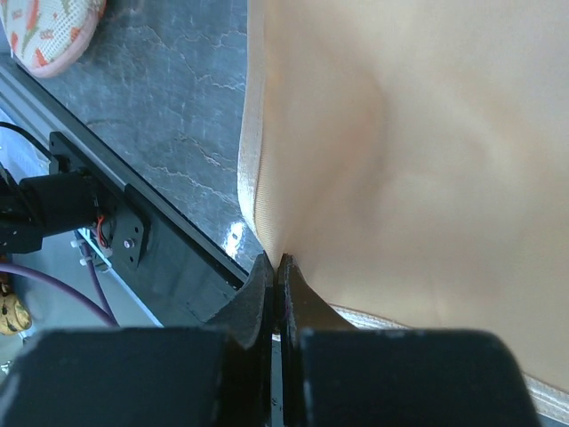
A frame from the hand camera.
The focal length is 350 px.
(1) how about pixel (373, 301), is it farther than 40 cm from the camera
Solution: No.
(2) Could you tell me how far apart pixel (456, 398) and pixel (30, 172) really are in cm? Leave out the unit.
Solution: 61.0
(3) Can you tell me which is farther away, pixel (32, 296) or pixel (181, 277)?
Solution: pixel (32, 296)
(4) At what distance from the camera does pixel (20, 92) appear in cm? Leave out the unit.
Solution: 46.6
